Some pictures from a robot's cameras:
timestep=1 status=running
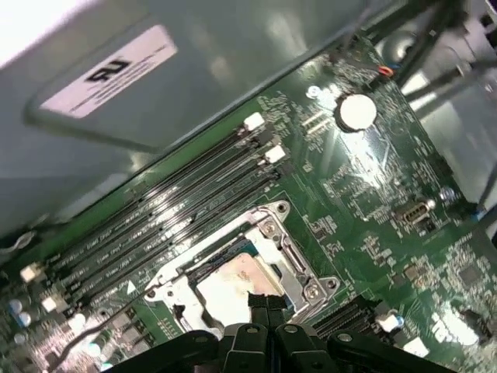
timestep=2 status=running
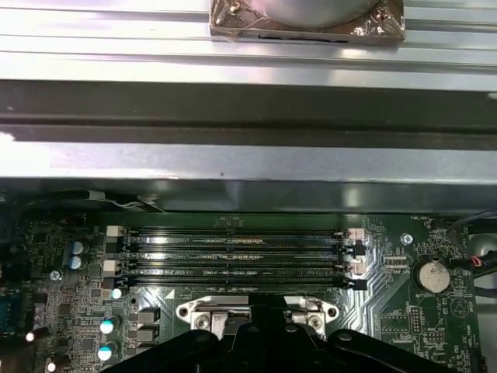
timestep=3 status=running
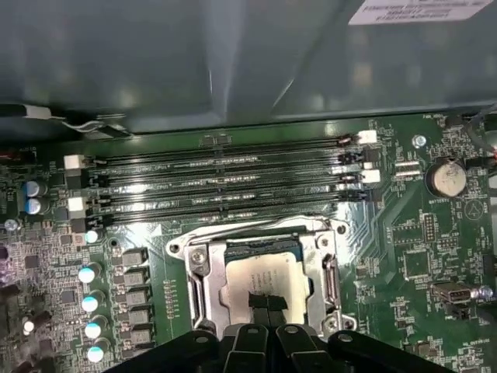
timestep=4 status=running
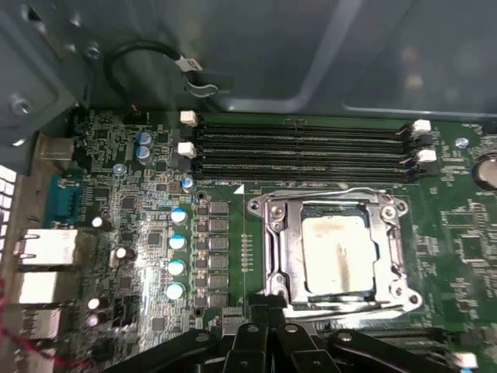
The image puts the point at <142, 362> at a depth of 8.9 centimetres.
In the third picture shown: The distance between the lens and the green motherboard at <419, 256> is 18.4 centimetres.
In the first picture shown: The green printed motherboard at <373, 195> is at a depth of 18.5 centimetres.
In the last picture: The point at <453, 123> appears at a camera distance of 21.9 centimetres.
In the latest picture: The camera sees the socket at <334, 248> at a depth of 17.9 centimetres.
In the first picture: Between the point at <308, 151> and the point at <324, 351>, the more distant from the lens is the point at <308, 151>.
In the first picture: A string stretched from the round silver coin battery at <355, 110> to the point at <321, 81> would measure 2.6 centimetres.
